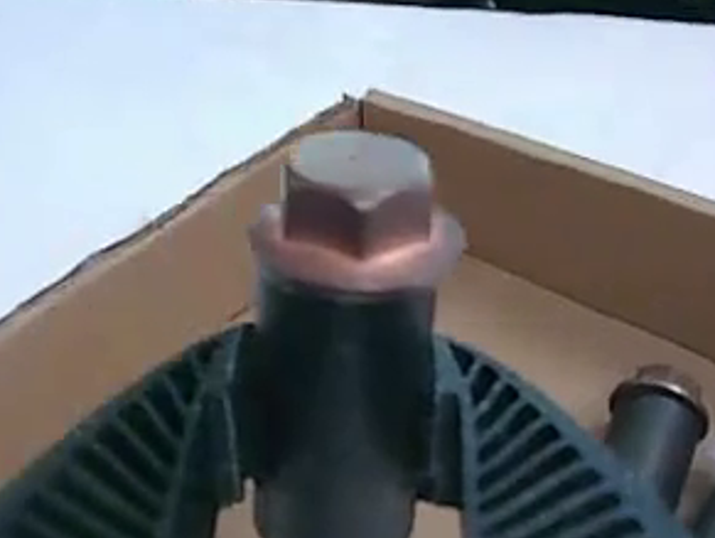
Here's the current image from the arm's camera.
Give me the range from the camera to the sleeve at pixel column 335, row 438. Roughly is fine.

Approximately 5 inches

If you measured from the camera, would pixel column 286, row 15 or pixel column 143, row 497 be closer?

Pixel column 143, row 497

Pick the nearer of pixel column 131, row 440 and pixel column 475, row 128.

Pixel column 131, row 440

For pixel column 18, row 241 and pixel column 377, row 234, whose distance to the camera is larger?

Pixel column 18, row 241

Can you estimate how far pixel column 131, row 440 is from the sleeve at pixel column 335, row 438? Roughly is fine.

Approximately 1 inch

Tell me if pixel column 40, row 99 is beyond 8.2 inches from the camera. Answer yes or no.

Yes

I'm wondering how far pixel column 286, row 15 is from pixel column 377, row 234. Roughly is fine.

Approximately 16 inches

